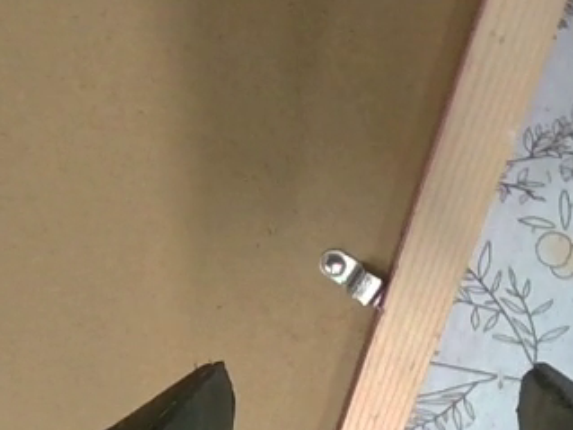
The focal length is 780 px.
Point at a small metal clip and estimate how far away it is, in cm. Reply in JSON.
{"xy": [340, 267], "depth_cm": 19.3}
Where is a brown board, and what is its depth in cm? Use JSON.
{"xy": [29, 87], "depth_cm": 18.0}
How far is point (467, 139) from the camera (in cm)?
17.4
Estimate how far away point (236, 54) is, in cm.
17.3
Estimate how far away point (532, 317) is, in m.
0.202
